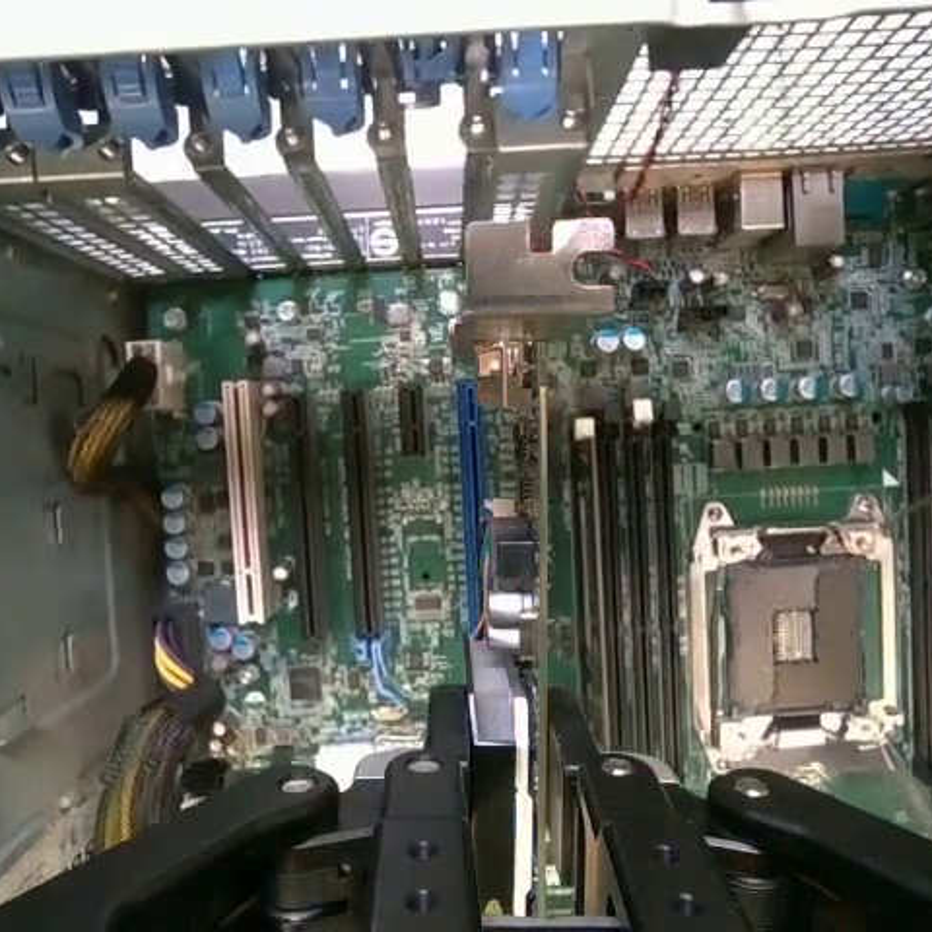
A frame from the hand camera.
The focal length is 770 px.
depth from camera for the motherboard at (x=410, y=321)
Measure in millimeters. 277
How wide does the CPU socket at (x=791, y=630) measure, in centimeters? 7.7
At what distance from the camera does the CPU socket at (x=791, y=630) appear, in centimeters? 28.0
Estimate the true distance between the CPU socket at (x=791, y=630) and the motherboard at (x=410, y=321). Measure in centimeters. 18.0
